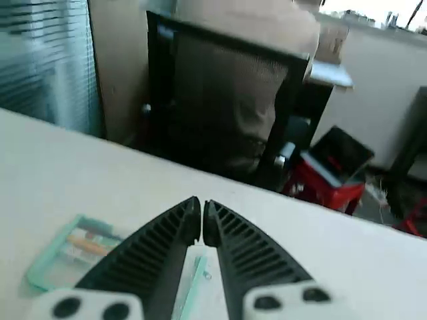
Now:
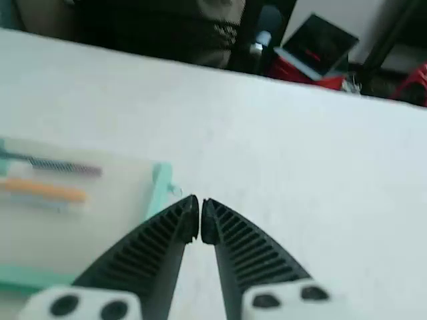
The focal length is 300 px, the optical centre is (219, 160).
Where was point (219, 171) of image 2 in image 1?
hidden
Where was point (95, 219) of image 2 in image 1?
hidden
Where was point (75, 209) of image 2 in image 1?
hidden
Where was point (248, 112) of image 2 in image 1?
[261, 220]
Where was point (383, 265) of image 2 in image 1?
out of view
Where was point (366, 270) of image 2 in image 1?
out of view
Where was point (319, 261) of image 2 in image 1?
out of view
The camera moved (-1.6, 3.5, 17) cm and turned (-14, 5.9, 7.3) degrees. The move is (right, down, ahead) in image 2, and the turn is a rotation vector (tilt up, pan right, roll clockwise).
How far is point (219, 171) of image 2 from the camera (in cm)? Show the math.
In image 1: hidden, so can't triangulate
Depth by eye ≈ 34.6 cm
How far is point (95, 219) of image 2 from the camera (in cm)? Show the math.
In image 1: hidden, so can't triangulate
Depth by eye ≈ 27.1 cm
